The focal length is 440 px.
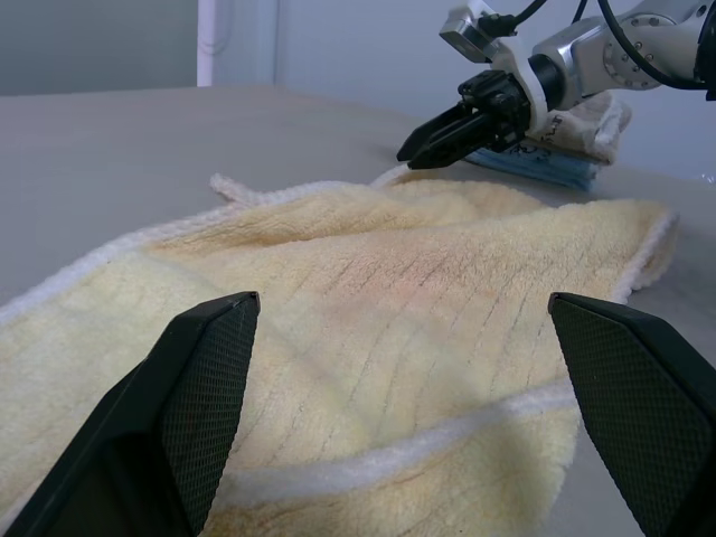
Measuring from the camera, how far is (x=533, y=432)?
0.426 feet

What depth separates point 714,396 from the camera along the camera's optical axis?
0.060 m

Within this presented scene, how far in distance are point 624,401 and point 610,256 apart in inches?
7.36

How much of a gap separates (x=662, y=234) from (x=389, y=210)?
16.0 cm

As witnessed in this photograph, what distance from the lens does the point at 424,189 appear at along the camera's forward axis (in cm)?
31.5

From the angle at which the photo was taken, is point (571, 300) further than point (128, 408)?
Yes

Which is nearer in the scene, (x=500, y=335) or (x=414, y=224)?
(x=500, y=335)

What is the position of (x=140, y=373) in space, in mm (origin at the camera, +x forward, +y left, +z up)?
(65, 32, -15)

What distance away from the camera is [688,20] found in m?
0.302

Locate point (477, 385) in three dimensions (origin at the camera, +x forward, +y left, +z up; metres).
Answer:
(0.163, -0.044, -0.043)

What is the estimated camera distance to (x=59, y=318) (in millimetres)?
168

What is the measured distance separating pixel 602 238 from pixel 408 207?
107 mm

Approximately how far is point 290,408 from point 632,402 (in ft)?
0.323

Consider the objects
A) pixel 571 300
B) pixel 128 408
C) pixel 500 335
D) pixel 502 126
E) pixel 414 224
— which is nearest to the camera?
pixel 128 408

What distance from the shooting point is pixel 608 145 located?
1.388 ft

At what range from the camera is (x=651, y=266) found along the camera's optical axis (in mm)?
264

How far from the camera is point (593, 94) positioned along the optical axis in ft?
1.201

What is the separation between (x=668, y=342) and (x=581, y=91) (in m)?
0.360

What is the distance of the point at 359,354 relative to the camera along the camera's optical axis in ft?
0.567

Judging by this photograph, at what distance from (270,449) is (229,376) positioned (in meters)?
0.056

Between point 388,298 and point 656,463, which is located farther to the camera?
point 388,298

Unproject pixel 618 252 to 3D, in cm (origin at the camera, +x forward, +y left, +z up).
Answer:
(23.8, -14.2, 1.0)

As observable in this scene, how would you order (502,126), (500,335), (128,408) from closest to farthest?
(128,408)
(500,335)
(502,126)
